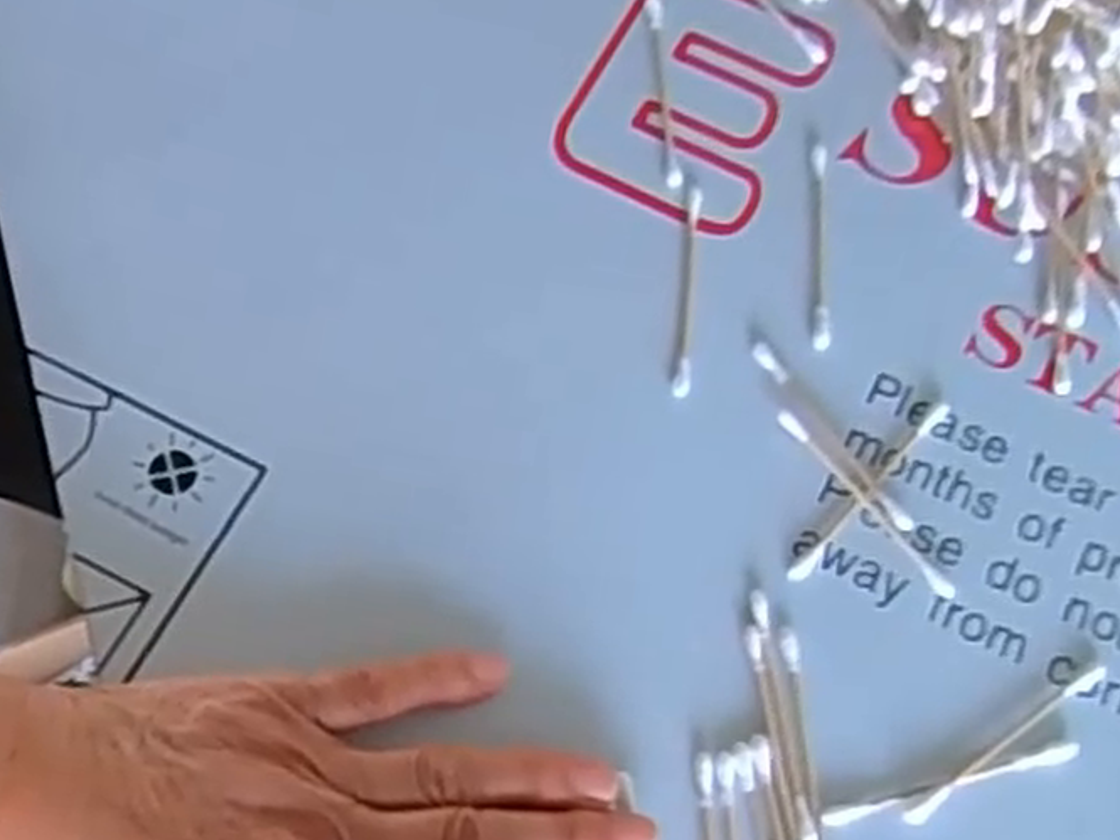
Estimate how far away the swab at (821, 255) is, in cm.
40.6
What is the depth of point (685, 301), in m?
0.403
